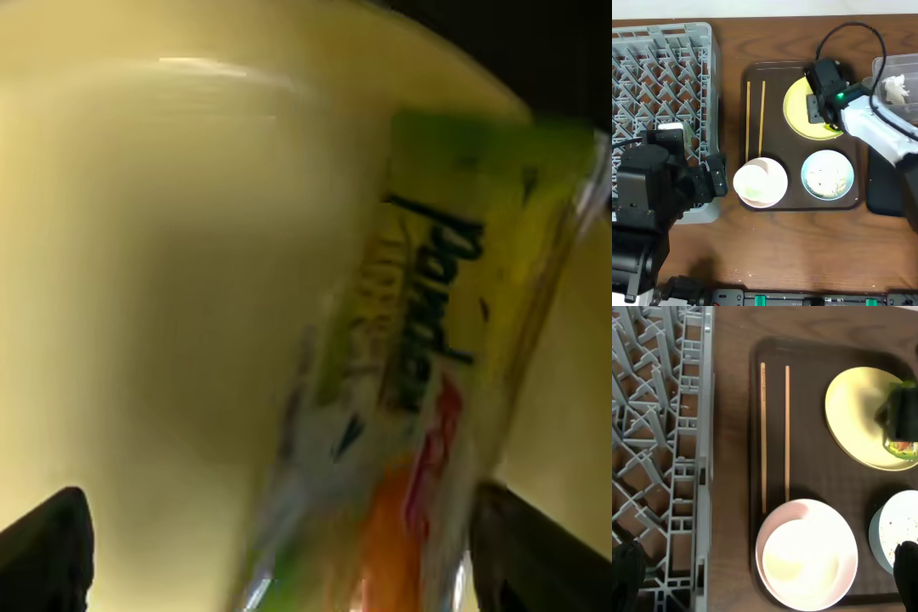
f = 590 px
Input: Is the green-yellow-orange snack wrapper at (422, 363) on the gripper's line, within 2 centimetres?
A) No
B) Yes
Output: A
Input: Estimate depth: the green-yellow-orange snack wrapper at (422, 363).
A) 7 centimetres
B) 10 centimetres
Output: B
